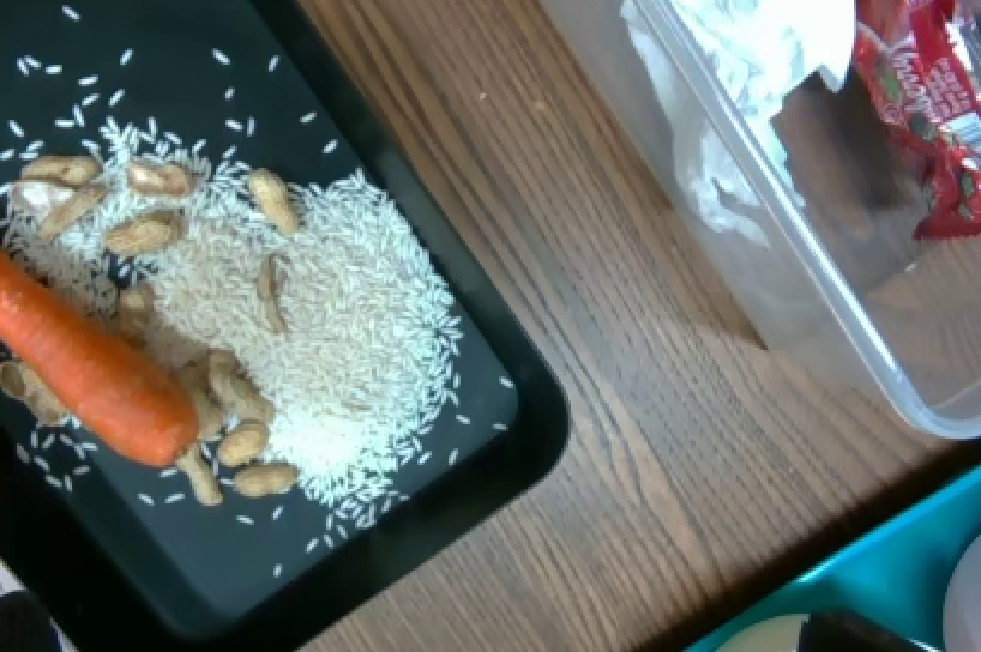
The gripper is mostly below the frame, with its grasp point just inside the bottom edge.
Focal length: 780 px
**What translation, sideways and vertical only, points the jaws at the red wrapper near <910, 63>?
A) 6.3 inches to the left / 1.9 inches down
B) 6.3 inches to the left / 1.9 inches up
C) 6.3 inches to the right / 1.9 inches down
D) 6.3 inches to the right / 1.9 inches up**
D

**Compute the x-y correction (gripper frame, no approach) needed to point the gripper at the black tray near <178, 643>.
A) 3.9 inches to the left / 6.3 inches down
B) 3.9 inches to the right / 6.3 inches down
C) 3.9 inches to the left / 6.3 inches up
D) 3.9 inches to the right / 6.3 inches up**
A

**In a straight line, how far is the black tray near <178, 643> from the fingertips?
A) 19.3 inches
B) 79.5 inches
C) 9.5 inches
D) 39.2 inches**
C

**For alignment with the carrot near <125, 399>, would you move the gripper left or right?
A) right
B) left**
B

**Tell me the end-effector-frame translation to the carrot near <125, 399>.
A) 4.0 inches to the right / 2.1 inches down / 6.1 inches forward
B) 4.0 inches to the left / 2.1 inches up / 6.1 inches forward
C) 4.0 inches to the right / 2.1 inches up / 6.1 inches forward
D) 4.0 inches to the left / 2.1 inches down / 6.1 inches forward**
D

